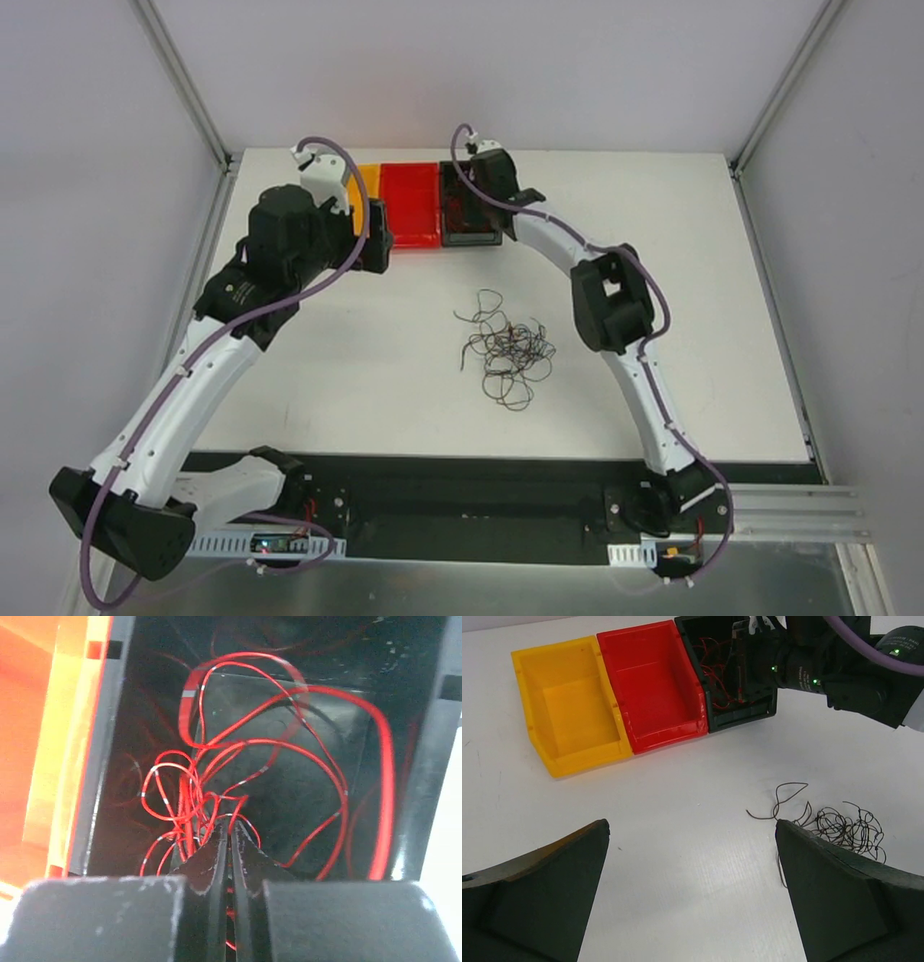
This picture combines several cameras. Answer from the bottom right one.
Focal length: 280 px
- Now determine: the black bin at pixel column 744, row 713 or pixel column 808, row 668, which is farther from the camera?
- The black bin at pixel column 744, row 713
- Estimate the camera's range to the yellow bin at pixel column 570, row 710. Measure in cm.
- 46 centimetres
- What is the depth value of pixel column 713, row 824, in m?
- 0.43 metres
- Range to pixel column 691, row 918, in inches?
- 15 inches
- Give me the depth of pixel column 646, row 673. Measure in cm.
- 49 centimetres
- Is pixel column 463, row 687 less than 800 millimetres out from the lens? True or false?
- True
